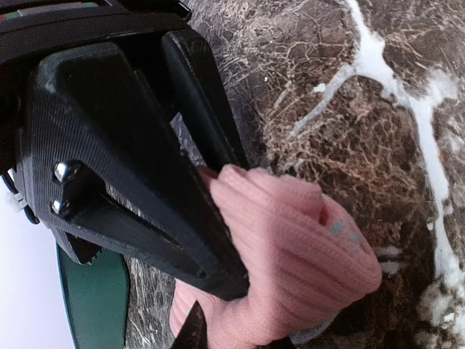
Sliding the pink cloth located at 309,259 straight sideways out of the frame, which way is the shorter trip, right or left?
right
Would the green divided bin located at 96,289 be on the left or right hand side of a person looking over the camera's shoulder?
left
